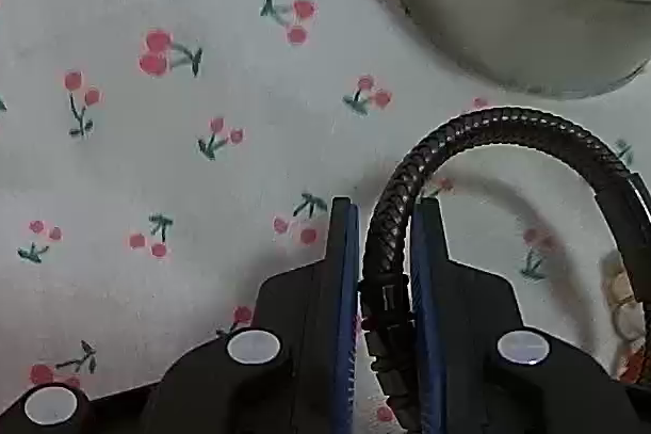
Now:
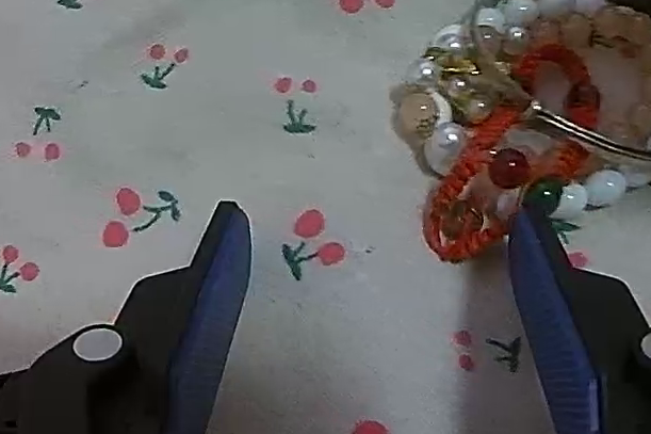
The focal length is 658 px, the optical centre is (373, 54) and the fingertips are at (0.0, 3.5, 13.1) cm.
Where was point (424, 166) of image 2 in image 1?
[616, 329]
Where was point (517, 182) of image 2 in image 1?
out of view
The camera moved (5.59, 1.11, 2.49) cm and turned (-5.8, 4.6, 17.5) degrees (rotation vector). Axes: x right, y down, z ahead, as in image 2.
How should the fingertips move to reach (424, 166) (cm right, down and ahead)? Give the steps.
In image 1: (616, 329)
Lens distortion: too large to triangulate
Depth by eye ≈ 13.6 cm
Right of the camera = (x - centre x) * depth / focal length = (424 - 373) * 13.6 / 658 = 1.1 cm
Down from the camera = (y - centre y) * depth / focal length = (166 - 54) * 13.6 / 658 = 2.3 cm
Offset = (right, down, depth) - fingertips = (1.1, 2.3, 13.6) - (0.0, 3.5, 13.1) = (1.1, -1.2, 0.5) cm
Between the fingers? maybe
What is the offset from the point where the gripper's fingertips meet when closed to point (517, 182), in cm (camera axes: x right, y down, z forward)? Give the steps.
In image 1: out of view, so can't triangulate
Depth by eye ≈ 12.8 cm
Right of the camera = (x - centre x) * depth / focal length = (517 - 373) * 12.8 / 658 = 2.8 cm
Down from the camera = (y - centre y) * depth / focal length = (182 - 54) * 12.8 / 658 = 2.5 cm
Offset = (right, down, depth) - fingertips = (2.8, 2.5, 12.8) - (0.0, 3.5, 13.1) = (2.8, -1.0, -0.3) cm
Between the fingers? maybe
